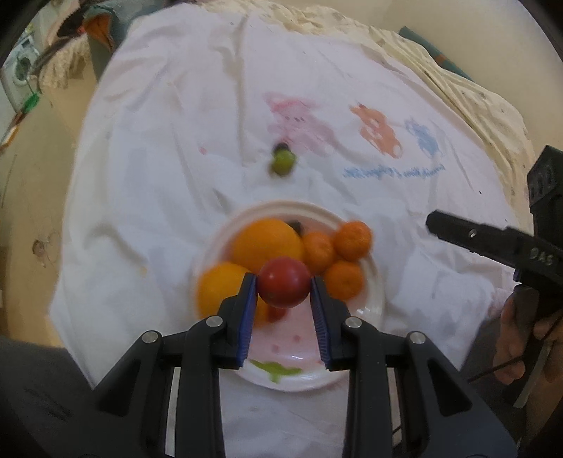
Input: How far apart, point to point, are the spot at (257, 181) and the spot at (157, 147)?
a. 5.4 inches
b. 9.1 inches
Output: a
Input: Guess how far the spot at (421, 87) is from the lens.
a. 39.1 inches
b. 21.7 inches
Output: b
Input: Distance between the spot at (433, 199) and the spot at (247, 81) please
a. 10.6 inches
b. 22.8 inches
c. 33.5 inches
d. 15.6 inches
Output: d
